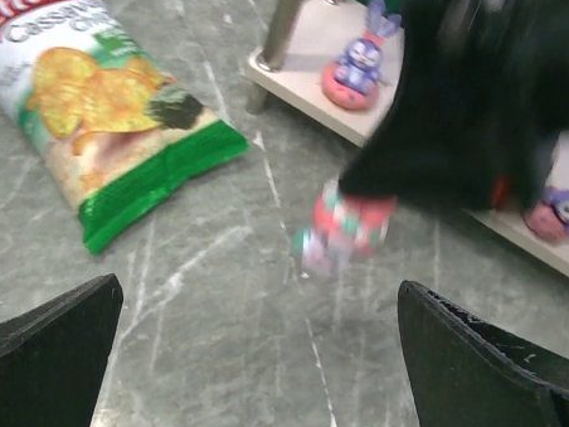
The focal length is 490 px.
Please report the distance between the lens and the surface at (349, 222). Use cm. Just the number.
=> 26.7
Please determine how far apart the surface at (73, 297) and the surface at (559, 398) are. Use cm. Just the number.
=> 10.5
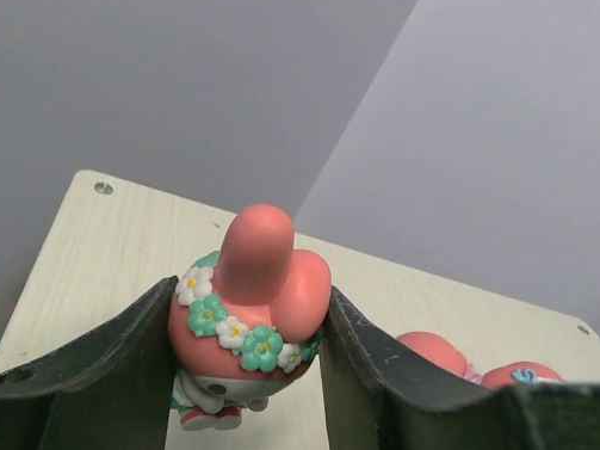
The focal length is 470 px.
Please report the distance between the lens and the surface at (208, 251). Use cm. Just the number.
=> 29.6
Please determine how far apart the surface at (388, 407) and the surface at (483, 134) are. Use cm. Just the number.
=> 67.2
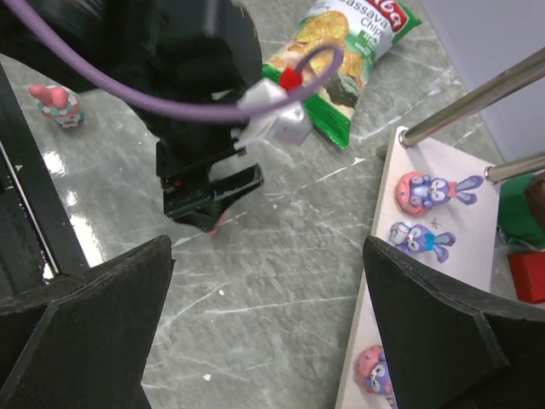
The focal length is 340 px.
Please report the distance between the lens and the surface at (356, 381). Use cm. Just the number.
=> 41.1
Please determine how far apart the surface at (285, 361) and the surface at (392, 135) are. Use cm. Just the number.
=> 36.3
